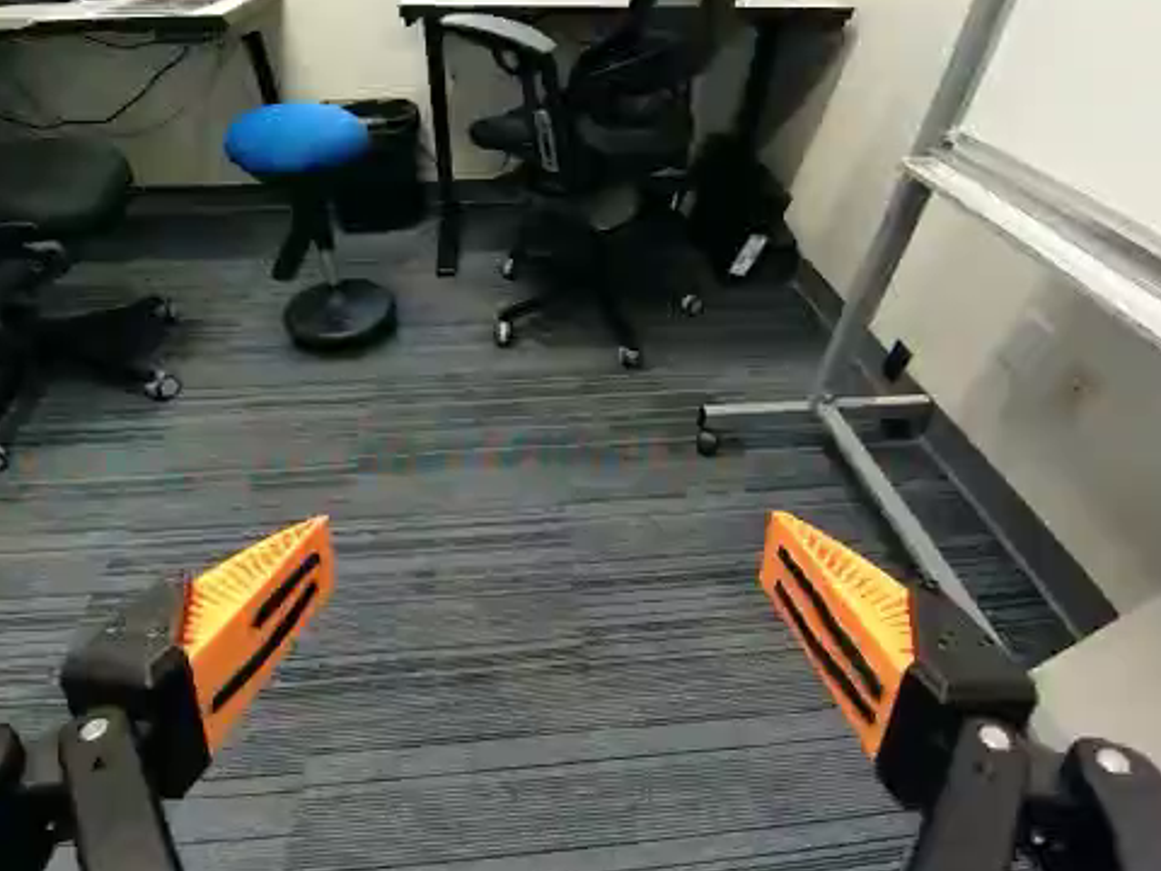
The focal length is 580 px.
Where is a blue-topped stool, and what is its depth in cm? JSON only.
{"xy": [296, 146], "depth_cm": 124.9}
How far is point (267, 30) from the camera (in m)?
1.939
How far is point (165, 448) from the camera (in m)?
1.368
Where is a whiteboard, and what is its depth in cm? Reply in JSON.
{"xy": [1133, 83], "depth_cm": 64.2}
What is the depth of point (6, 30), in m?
1.353
